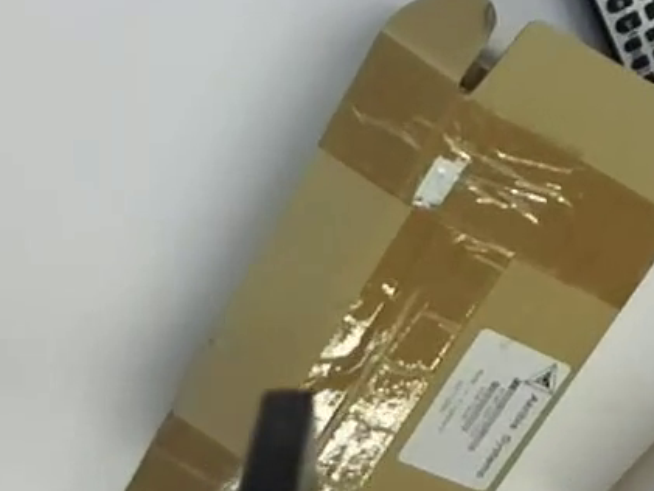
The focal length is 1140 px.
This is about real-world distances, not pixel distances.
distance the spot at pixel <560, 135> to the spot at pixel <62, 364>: 26.8 cm
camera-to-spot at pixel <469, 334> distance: 49.4 cm
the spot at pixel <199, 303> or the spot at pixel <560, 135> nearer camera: the spot at pixel <560, 135>
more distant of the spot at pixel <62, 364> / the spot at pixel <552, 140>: the spot at pixel <62, 364>
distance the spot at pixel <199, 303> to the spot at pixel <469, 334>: 13.7 cm
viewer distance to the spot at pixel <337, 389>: 49.7 cm
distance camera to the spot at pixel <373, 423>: 50.7 cm
